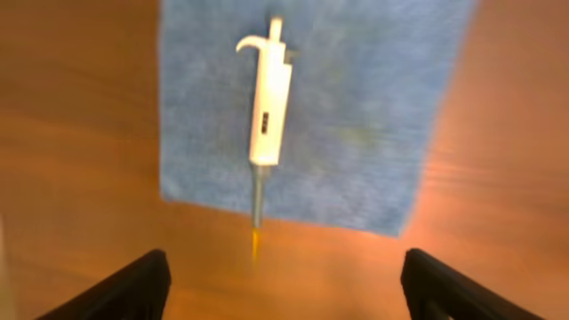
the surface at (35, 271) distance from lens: 16 inches
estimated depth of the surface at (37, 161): 14 inches
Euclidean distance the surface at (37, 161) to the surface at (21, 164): 1 inch
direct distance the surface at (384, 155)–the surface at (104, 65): 13 inches
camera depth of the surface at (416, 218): 13 inches
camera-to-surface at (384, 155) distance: 12 inches
